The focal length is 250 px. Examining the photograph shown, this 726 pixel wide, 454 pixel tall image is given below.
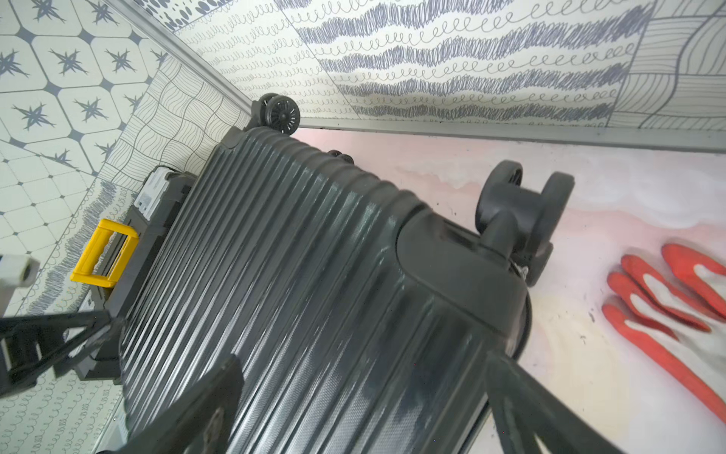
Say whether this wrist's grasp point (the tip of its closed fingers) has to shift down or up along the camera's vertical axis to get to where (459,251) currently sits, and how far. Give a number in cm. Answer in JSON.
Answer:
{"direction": "up", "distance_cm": 3.6}

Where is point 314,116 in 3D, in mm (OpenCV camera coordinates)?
(-113, -250, 638)

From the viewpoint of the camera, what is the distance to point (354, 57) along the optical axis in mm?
400

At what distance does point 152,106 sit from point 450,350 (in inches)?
30.81

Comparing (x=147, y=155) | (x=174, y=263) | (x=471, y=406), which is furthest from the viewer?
(x=147, y=155)

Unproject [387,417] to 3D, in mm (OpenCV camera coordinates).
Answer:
(14, 93, 131)

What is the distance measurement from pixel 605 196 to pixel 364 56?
35.9 cm

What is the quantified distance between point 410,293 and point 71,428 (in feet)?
3.25

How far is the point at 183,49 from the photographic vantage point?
0.60 metres

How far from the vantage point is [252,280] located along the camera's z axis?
214 mm

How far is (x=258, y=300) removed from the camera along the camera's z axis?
203 millimetres

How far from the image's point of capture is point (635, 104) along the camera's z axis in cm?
28.2

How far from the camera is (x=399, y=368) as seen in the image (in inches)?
5.30

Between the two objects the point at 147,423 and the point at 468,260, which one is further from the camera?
the point at 147,423

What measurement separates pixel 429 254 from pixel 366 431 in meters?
0.09

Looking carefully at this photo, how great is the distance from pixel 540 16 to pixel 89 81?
780 mm

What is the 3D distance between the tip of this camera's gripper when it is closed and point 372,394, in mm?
56

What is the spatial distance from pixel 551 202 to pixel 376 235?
105mm

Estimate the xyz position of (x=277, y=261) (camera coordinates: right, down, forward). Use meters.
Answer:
(-0.066, 0.029, 0.206)

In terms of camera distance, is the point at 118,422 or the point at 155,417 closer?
the point at 155,417

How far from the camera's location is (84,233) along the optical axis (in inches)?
22.25

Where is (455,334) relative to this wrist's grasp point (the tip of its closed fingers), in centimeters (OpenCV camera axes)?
(4.7, 0.1, 3.1)

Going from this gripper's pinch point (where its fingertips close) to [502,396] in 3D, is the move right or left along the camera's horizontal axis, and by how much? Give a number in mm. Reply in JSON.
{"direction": "right", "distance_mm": 47}

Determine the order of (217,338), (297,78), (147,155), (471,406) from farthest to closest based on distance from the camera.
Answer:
(147,155) → (297,78) → (217,338) → (471,406)

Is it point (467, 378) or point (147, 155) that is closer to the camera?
point (467, 378)

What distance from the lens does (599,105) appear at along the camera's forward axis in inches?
11.89

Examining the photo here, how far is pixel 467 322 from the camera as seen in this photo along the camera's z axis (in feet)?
0.41
